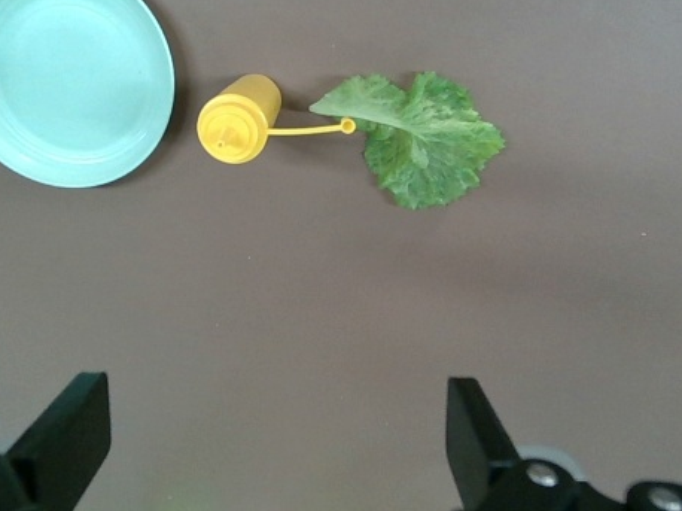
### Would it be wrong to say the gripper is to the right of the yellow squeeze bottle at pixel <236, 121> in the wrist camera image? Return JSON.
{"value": "no"}

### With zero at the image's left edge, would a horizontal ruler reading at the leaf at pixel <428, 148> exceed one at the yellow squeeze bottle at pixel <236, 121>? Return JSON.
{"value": "yes"}

